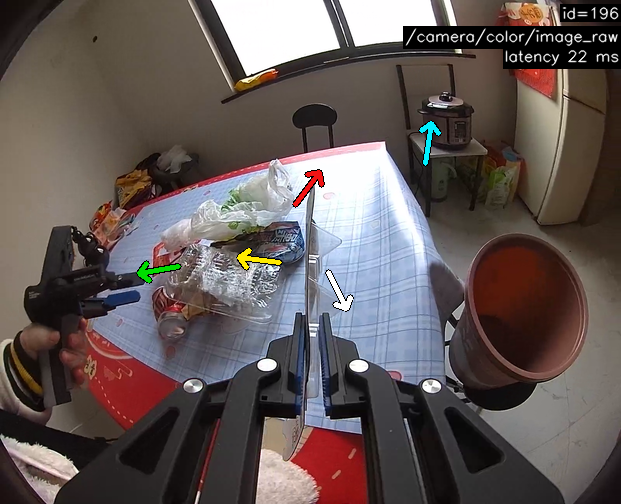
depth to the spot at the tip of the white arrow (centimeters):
31
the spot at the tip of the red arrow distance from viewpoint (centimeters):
56
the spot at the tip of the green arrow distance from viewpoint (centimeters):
26
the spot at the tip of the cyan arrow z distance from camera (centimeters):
94
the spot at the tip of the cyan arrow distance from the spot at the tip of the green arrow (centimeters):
128
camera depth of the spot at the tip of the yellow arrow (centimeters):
37
